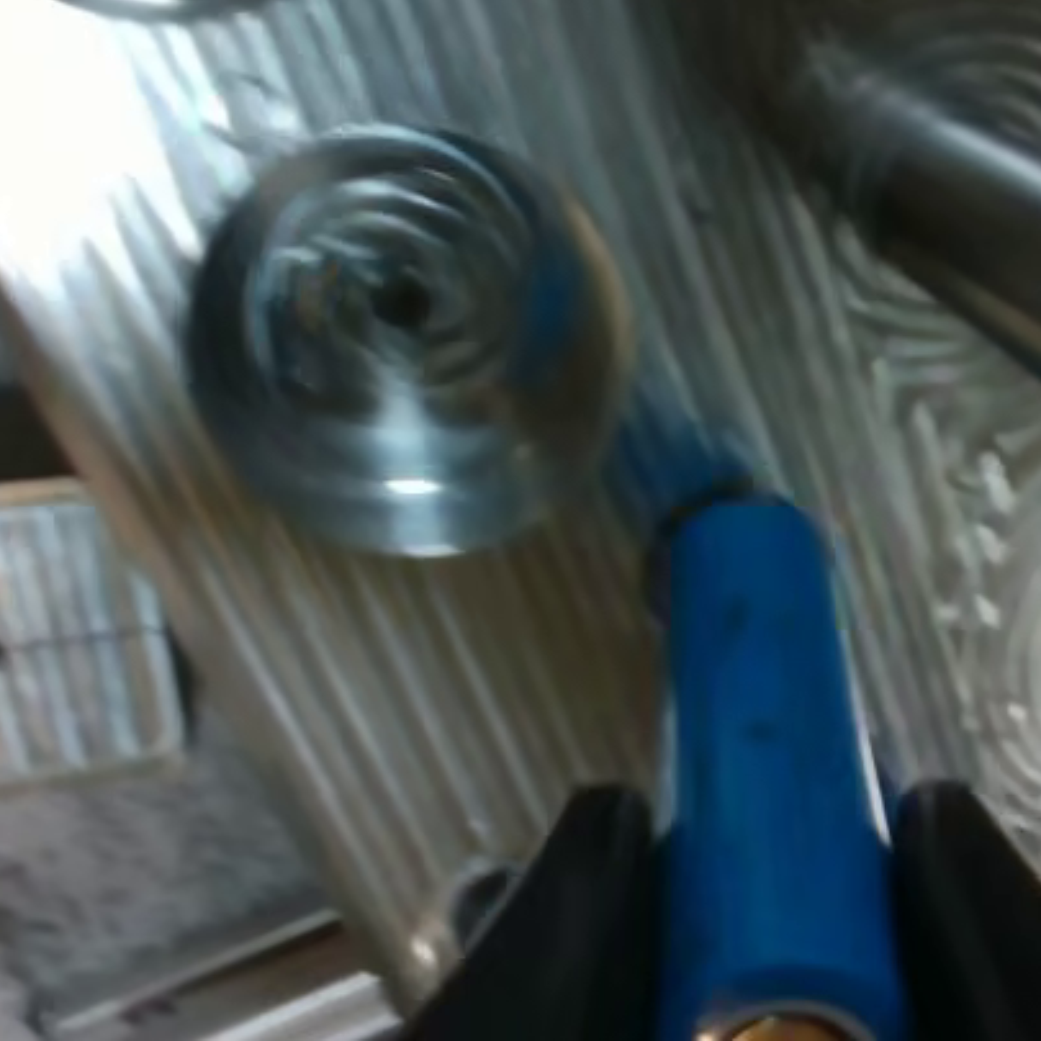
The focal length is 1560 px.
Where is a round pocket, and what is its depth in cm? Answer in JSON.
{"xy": [402, 335], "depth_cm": 15.0}
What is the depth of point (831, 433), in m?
0.159
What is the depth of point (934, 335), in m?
0.157
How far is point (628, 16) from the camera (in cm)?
13.9
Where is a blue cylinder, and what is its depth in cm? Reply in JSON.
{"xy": [762, 762], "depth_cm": 10.4}
